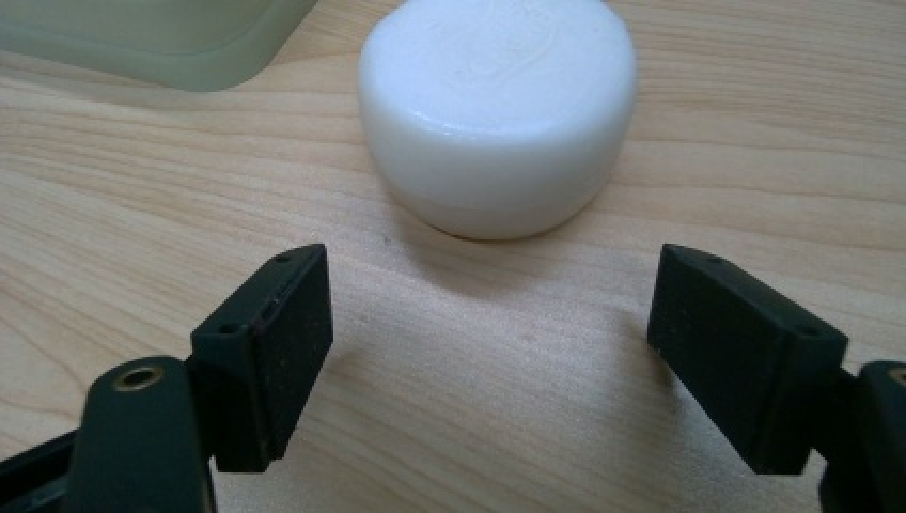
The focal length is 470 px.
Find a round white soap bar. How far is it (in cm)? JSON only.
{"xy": [496, 110], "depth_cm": 9.4}
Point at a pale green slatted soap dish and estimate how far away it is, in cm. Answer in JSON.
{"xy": [150, 35], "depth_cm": 13.7}
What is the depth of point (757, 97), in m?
0.142
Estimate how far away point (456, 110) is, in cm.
9.4
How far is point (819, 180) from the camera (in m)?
0.126
